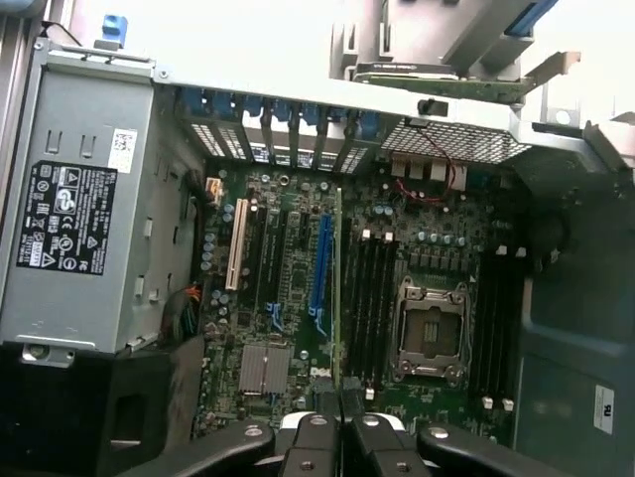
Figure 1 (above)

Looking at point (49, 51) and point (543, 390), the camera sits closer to point (49, 51).
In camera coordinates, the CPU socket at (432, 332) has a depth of 38 cm.
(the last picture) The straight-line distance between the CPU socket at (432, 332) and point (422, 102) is 23 cm.
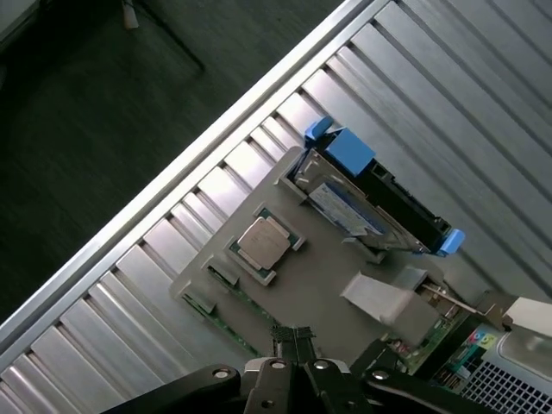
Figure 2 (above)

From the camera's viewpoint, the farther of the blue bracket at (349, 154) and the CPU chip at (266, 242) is the CPU chip.
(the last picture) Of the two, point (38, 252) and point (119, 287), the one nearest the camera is point (119, 287).
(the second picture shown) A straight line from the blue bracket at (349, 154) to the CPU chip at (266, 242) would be 16 cm long.
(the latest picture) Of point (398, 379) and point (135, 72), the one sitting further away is point (135, 72).
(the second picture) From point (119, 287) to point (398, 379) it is 33 cm.
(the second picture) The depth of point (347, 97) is 38 cm.
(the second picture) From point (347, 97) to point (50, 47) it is 133 cm.
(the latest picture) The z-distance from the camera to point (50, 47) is 123 cm.
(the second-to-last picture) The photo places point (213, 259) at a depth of 38 cm.
